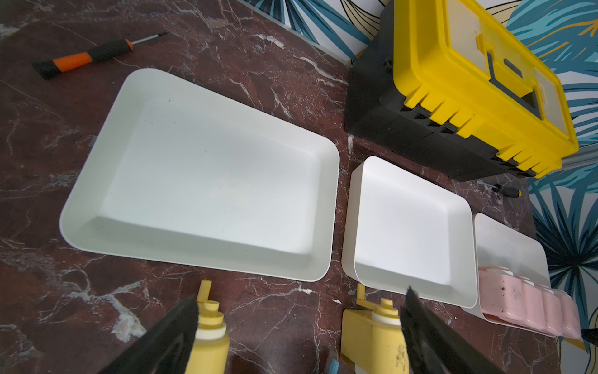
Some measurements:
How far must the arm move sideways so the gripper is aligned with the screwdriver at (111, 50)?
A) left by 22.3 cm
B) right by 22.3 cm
A
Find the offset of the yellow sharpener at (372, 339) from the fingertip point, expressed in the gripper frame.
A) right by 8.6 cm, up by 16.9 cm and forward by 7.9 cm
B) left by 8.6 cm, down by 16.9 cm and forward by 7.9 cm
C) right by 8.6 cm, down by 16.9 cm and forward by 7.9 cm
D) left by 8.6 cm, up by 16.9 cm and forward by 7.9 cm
C
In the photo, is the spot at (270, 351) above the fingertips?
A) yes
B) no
B
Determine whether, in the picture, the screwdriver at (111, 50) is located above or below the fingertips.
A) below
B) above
B
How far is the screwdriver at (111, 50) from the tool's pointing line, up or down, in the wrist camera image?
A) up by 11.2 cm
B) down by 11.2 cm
A
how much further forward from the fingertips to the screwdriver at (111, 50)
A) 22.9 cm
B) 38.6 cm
A
